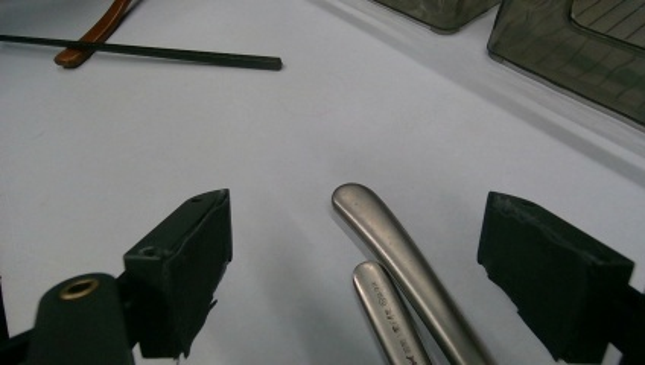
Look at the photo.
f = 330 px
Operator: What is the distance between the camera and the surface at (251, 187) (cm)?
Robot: The depth of the surface at (251, 187) is 15.3 centimetres.
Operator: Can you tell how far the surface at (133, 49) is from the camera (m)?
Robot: The surface at (133, 49) appears at a camera distance of 0.228 metres.
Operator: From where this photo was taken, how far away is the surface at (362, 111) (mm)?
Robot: The estimated depth of the surface at (362, 111) from the camera is 174 millimetres.
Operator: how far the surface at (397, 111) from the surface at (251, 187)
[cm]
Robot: The segment joining the surface at (397, 111) and the surface at (251, 187) has a length of 8.4 centimetres.
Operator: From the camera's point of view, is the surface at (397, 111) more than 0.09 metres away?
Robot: Yes
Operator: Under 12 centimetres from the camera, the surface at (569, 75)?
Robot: No
